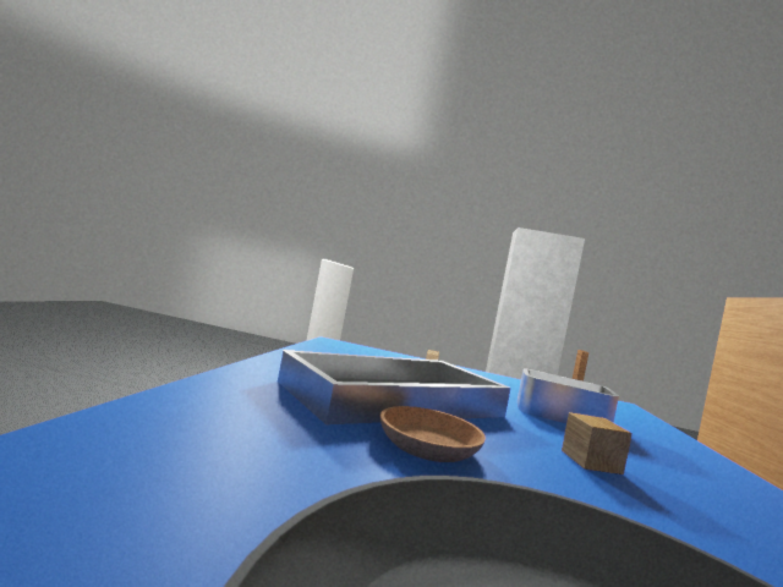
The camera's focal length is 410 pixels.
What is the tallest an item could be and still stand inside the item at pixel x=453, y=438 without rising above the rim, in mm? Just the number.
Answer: 15
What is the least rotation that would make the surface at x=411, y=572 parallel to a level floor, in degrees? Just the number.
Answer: 0
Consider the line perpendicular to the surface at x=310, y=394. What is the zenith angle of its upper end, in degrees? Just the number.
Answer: 90
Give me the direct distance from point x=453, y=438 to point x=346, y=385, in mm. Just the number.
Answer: 114
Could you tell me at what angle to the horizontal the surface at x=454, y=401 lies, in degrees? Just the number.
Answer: 90
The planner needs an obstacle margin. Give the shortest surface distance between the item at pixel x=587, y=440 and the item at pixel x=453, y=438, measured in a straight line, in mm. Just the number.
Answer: 105
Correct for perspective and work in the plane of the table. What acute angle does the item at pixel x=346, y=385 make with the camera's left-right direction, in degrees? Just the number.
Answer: 35
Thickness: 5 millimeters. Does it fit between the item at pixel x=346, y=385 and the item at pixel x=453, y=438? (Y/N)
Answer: Y.
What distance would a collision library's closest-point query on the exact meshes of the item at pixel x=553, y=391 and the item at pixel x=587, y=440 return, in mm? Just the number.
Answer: 113
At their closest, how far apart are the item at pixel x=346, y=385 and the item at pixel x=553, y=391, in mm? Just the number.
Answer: 56
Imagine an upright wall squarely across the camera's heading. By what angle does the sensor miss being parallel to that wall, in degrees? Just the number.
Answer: 1
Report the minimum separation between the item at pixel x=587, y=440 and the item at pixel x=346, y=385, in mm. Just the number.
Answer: 95
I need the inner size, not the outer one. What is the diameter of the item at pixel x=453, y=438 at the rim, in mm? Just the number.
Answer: 90
